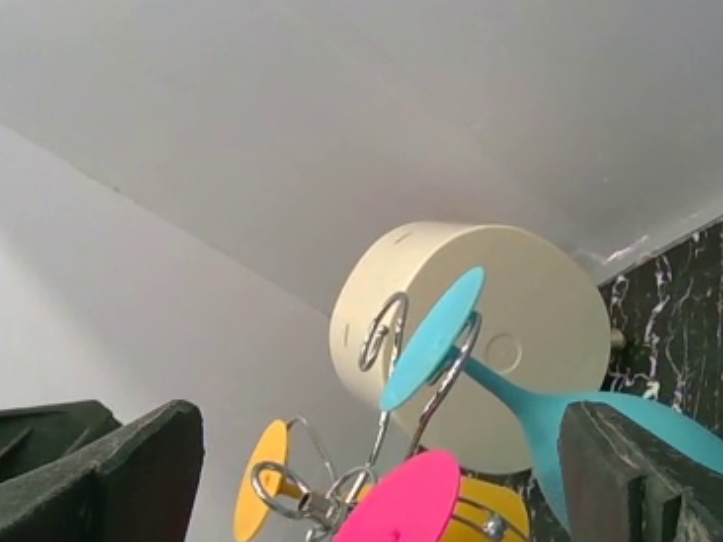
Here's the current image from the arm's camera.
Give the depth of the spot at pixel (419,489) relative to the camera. Close to 11.0 inches.
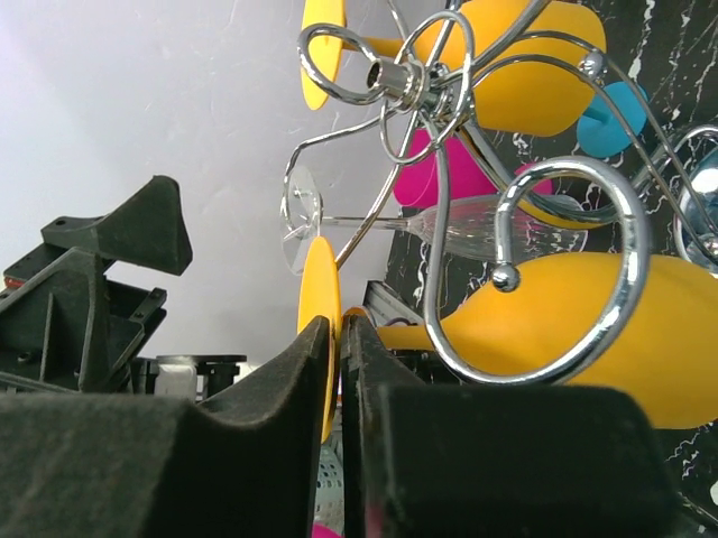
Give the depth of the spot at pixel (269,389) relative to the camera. Close to 3.2 inches.
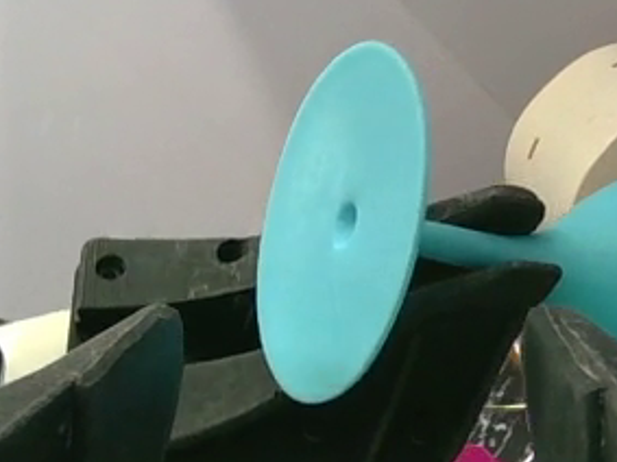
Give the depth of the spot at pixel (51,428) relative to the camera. Close to 3.6 inches.
